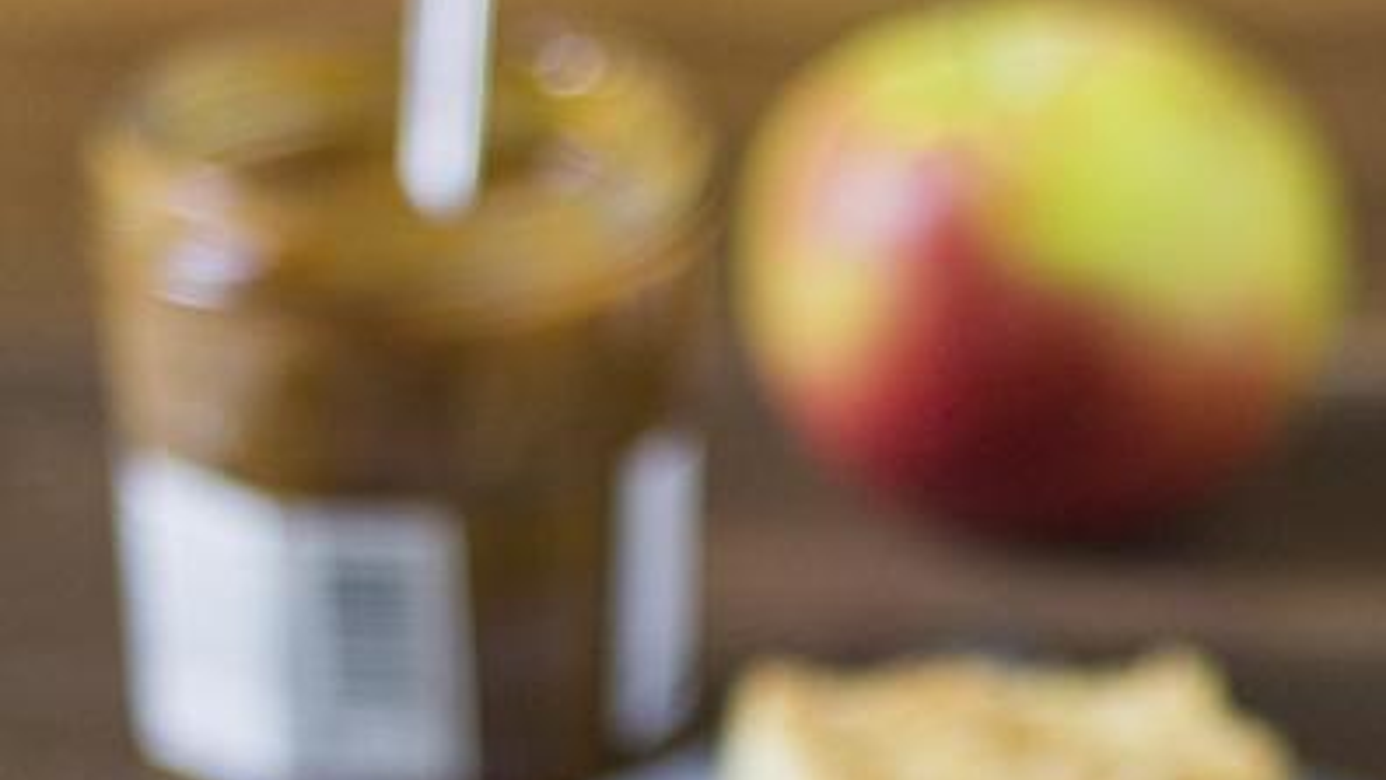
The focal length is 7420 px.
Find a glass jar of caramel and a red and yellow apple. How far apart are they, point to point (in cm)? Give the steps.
Glass jar of caramel: at (400, 424), depth ≈ 90.7 cm
Red and yellow apple: at (1037, 264), depth ≈ 100.9 cm
Gap across the image ≈ 8.2 cm
Depth gap = 100.9 - 90.7 = 10.2 cm
Distance = sqrt(gap across the image^2 + depth gap^2) = sqrt(8.2^2 + 10.2^2) = 13.1 cm
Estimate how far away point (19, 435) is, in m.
1.068
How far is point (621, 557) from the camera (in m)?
0.942
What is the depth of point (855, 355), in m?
1.021
